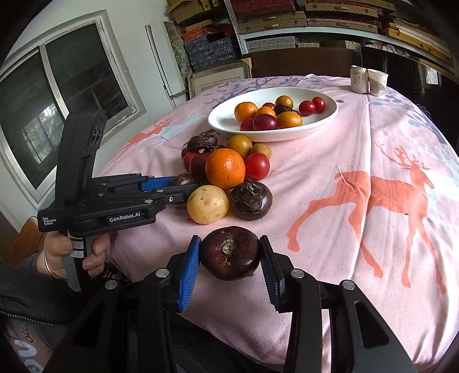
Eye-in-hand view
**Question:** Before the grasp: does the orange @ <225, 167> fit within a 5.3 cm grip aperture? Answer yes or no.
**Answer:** yes

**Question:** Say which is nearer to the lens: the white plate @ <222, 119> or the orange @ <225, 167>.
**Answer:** the orange

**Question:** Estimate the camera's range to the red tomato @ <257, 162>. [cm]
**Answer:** 20.0 cm

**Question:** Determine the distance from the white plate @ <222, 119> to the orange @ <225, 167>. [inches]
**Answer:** 8.8 in

